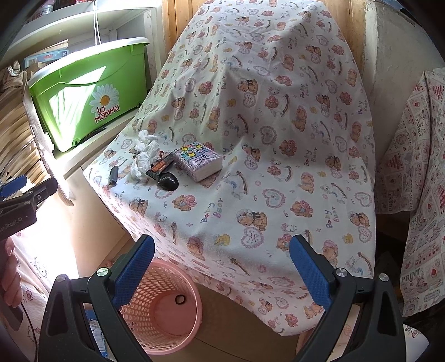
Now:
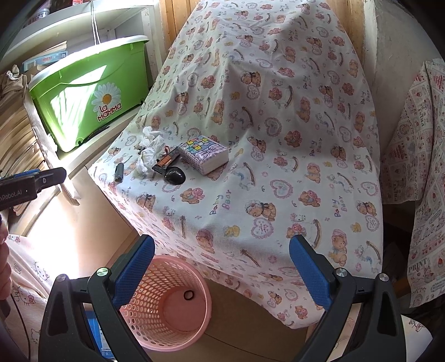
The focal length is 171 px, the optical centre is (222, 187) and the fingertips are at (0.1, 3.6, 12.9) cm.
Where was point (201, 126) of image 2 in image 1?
[196, 132]
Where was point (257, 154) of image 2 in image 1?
[251, 163]
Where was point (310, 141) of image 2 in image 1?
[305, 150]
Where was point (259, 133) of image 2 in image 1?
[254, 141]
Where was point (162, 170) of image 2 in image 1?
[156, 176]
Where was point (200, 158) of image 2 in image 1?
[194, 165]
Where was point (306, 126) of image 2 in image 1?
[301, 135]
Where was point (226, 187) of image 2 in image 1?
[218, 195]
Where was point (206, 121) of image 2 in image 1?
[201, 127]
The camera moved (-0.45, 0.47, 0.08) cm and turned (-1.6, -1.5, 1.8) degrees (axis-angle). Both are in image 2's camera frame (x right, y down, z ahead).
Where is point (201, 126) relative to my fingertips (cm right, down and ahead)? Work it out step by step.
In image 1: (196, 132)
Lens distortion: small
Without the rotation = (196, 132) rotated by (1.6, 1.5, -1.8) degrees = (199, 128)
Shift in x = 199 − 201 = -2 px, too small to triangulate
Estimated depth ≈ 33.3 cm
Right of the camera ≈ -4.3 cm
Down from the camera ≈ -12.6 cm
From the fingertips = (right, down, depth) − fingertips = (-4.3, -12.6, 33.3) − (0.1, 3.6, 12.9) = (-4.4, -16.2, 20.4) cm
Between the fingers? no
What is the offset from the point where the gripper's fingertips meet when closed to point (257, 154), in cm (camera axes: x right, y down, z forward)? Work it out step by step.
In image 1: (251, 163)
Lens distortion: small
Without the rotation = (251, 163) rotated by (1.6, 1.5, -1.8) degrees = (255, 157)
Shift in y = 157 − 154 = 3 px, too small to triangulate
Estimated depth ≈ 27.5 cm
Right of the camera ≈ 5.9 cm
Down from the camera ≈ -5.4 cm
From the fingertips = (right, down, depth) − fingertips = (5.9, -5.4, 27.5) − (0.1, 3.6, 12.9) = (5.8, -9.0, 14.6) cm
Between the fingers? no
